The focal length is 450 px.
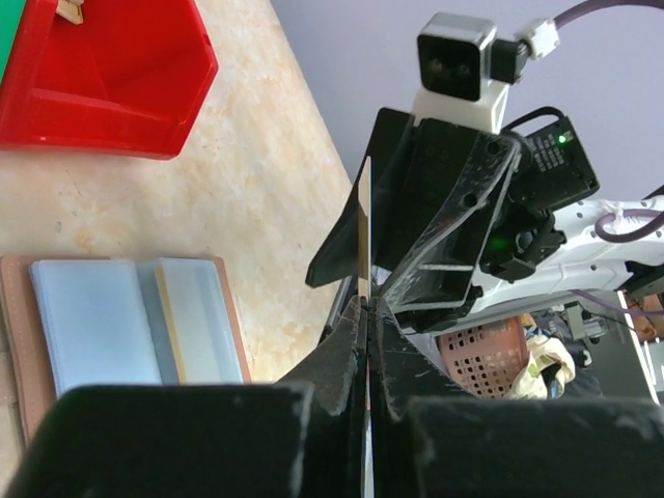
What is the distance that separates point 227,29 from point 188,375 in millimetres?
390

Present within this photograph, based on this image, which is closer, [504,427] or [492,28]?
[504,427]

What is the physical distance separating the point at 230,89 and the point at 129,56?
183 mm

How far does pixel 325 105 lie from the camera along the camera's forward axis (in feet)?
2.550

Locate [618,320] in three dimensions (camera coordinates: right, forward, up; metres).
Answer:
(0.657, 0.970, -0.163)

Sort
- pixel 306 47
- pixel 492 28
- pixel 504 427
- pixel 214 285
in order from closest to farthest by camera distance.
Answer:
pixel 504 427 → pixel 492 28 → pixel 214 285 → pixel 306 47

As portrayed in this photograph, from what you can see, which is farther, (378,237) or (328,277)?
(378,237)

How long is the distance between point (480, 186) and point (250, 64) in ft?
1.250

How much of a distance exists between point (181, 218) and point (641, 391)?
1.083 metres

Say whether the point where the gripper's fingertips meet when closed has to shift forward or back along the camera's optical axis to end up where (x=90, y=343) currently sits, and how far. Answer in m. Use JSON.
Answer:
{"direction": "forward", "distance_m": 0.076}

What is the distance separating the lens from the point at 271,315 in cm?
40.2

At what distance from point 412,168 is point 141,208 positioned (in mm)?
176

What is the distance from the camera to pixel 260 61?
55.3 centimetres

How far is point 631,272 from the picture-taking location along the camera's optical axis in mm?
488

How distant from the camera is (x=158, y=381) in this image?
0.256 metres

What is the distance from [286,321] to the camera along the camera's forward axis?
0.425 meters

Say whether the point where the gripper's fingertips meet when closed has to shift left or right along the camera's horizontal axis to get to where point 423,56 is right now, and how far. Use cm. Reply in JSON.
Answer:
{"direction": "right", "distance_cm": 4.3}

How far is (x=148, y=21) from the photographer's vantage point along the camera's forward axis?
0.915 ft

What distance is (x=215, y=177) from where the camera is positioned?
388 millimetres

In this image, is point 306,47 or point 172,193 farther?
point 306,47

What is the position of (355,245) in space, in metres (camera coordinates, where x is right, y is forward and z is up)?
(0.014, 0.254, 0.002)

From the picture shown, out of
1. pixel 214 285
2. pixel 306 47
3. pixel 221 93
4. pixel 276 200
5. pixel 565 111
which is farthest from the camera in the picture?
pixel 306 47

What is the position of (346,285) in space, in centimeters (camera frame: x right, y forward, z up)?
(1.9, 58.3, -4.8)

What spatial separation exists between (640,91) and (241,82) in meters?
0.595

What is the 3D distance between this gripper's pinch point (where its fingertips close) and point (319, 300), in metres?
0.358

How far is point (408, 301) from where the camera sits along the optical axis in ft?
0.766

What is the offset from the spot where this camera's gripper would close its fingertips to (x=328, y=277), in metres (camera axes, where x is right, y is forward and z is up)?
(-0.014, 0.096, 0.004)
